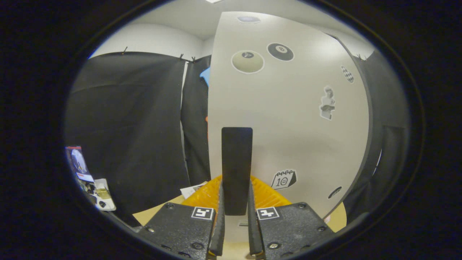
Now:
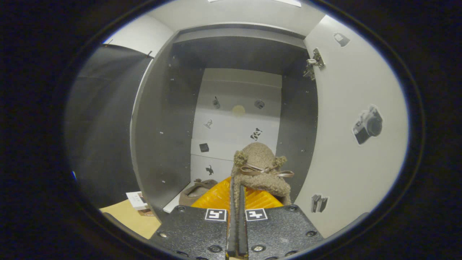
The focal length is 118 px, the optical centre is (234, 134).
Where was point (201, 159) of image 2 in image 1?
hidden
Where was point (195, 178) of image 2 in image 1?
hidden
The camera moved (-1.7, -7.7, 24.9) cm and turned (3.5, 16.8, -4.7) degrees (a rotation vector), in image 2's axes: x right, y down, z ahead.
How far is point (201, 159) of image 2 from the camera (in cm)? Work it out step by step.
Match in image 1: hidden, so can't triangulate
Depth by eye ≈ 46.7 cm
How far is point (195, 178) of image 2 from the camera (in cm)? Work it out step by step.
Match in image 1: hidden, so can't triangulate
Depth by eye ≈ 47.2 cm
